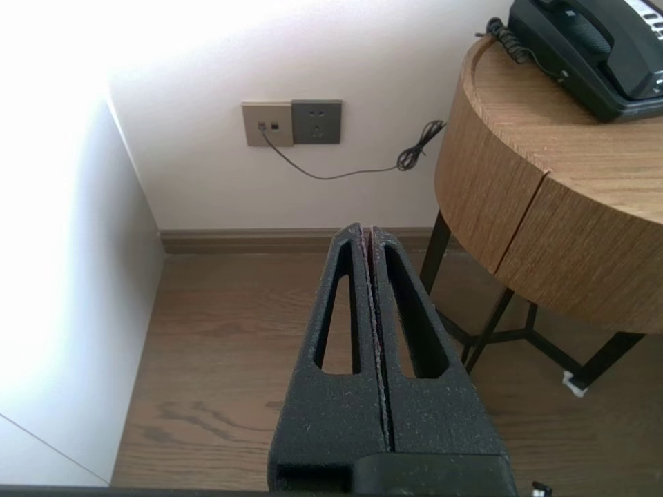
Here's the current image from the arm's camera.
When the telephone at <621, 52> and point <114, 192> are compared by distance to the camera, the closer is the telephone at <621, 52>.
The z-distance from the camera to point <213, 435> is 763 mm.
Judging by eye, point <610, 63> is 428 mm from the camera.
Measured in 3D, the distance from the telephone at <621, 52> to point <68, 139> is 669 mm.
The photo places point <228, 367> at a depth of 851 mm.
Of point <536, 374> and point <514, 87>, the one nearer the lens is point <514, 87>.
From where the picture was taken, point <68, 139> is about 614 mm away.
